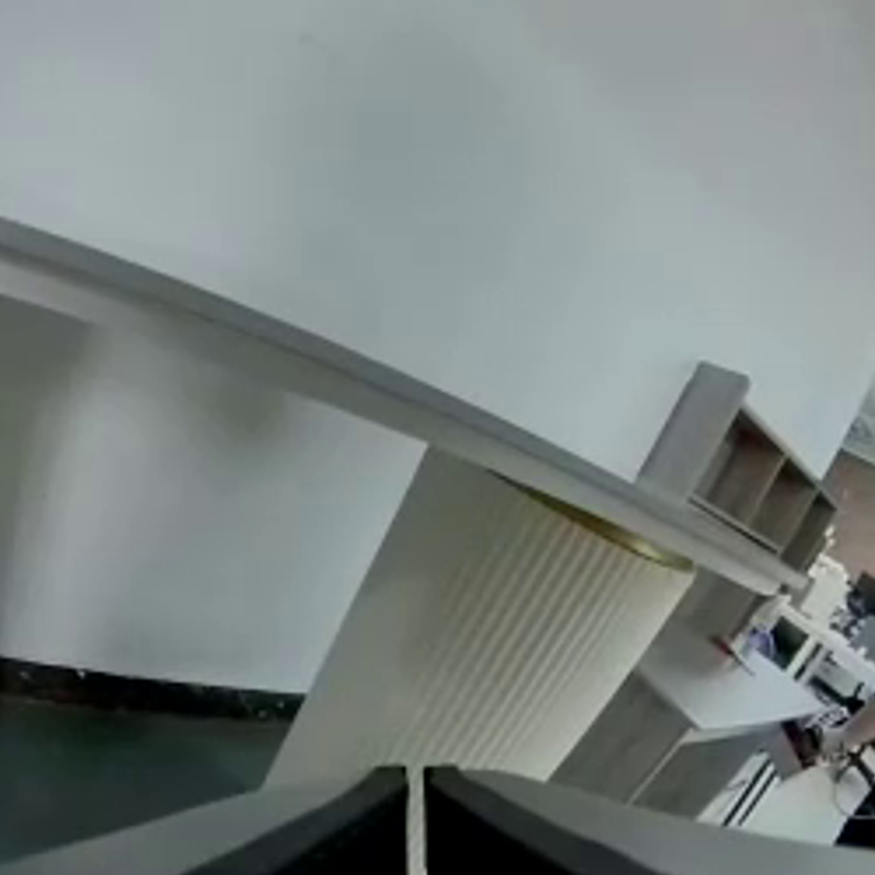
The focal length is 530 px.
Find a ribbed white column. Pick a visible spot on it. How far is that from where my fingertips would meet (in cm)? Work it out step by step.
Where the fingertips would meet: pixel (448, 749), depth ~ 11.0 cm
Ribbed white column: pixel (495, 624), depth ~ 40.7 cm
Forward = object depth - fingertip depth = 40.7 - 11.0 = 29.7 cm
Right of the fingertips ~ 5.7 cm
Down from the fingertips ~ 4.0 cm
Distance = sqrt(forward**2 + right**2 + down**2) = sqrt(29.7**2 + 5.7**2 + 4.0**2) = 30.5 cm
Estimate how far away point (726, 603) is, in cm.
136.0
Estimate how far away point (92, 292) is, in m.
0.146
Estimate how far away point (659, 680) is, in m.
0.946
